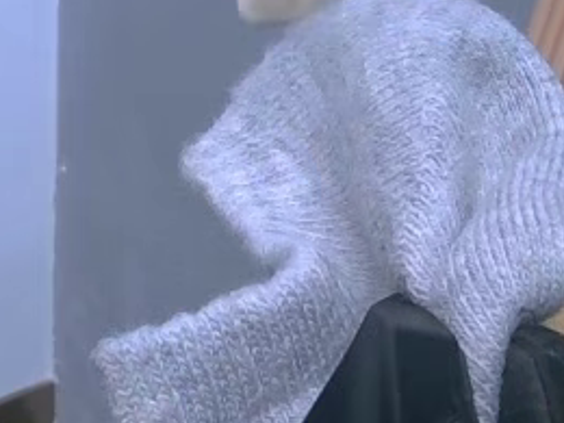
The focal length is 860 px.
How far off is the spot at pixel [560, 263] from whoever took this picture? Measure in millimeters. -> 89
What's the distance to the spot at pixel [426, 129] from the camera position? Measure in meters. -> 0.103
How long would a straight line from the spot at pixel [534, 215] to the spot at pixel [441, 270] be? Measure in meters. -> 0.013
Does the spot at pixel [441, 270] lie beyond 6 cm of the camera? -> yes
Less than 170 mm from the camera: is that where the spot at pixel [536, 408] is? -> yes
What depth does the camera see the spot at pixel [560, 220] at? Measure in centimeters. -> 9.2
